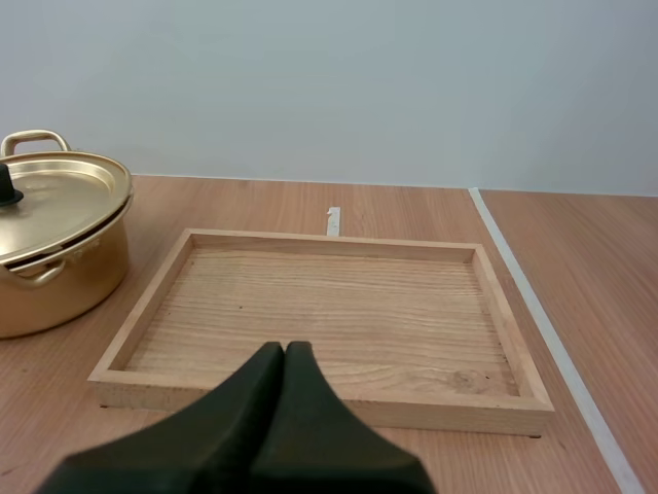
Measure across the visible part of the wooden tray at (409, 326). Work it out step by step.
Real size ≈ 25.8 cm
Edges: (128, 317), (522, 340)
Apparent size = sqrt((522 - 128)^2 + (340 - 317)^2) = 395 px
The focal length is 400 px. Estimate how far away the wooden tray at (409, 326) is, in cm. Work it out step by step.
Distance from the camera = focal length * real size / apparent size = 400 * 25.8 / 395 = 26.1 cm
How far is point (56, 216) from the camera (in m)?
0.273
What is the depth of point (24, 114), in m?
0.448
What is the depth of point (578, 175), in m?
0.462
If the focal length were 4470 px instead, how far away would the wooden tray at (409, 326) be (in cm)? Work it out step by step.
Distance from the camera = focal length * real size / apparent size = 4470 * 25.8 / 395 = 292.0 cm
